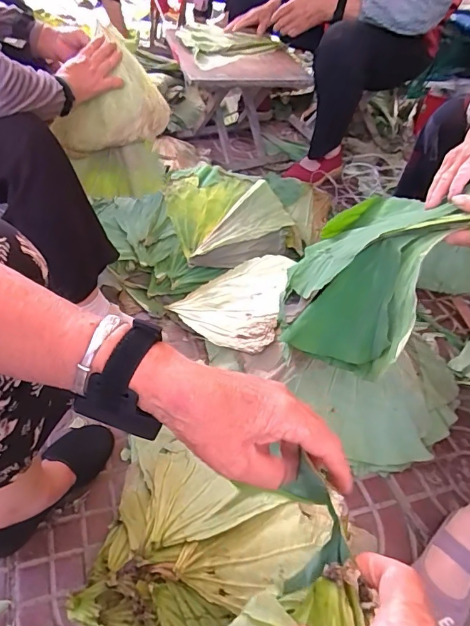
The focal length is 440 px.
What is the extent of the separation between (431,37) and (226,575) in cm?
138.1

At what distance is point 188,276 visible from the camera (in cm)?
99.8

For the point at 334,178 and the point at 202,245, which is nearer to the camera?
the point at 202,245

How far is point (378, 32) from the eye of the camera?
45.58 inches

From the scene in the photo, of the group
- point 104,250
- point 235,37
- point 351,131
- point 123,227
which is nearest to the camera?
point 104,250

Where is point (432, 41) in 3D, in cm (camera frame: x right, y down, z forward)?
(53.7, -75.3, 127.8)

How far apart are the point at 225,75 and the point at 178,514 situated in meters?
1.005

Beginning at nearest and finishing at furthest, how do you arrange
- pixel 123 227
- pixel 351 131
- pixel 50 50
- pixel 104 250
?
1. pixel 104 250
2. pixel 50 50
3. pixel 123 227
4. pixel 351 131

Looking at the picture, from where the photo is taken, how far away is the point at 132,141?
90.9 centimetres

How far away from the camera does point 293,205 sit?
1.187m

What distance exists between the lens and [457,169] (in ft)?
2.116

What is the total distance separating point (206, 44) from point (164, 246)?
0.690 meters

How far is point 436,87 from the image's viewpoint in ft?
5.242

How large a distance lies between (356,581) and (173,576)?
310mm

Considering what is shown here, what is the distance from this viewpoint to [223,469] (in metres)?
0.282

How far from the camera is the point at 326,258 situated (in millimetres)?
732

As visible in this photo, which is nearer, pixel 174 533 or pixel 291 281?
pixel 174 533

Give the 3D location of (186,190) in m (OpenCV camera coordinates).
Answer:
(-0.123, -0.304, 1.079)

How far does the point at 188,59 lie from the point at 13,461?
1.122 m

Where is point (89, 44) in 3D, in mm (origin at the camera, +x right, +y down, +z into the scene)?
(-289, -531, 837)

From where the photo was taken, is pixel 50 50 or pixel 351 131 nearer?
pixel 50 50

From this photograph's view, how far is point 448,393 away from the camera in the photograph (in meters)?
0.878

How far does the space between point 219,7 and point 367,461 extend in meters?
2.208
